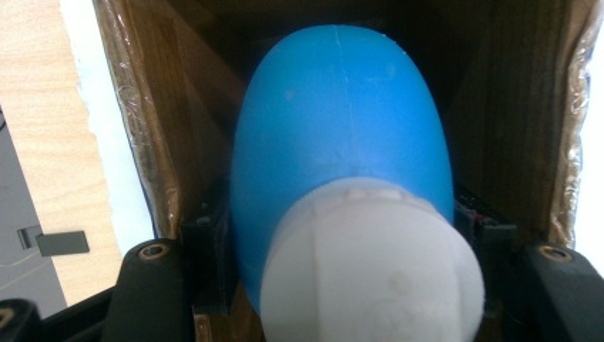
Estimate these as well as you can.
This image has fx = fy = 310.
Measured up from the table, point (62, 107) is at 0.0 cm.
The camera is 23.9 cm above the table.
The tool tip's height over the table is 13.1 cm.
